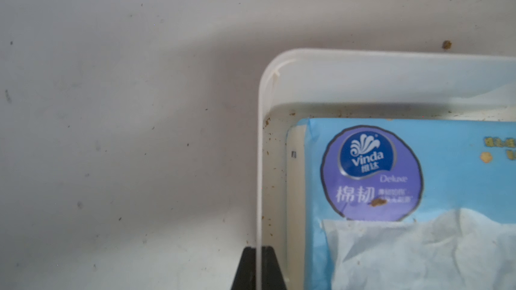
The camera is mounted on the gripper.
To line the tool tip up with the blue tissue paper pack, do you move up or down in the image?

up

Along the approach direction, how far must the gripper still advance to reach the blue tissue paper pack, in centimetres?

2.2 centimeters

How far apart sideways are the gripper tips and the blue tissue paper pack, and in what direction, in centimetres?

6.3 centimeters right

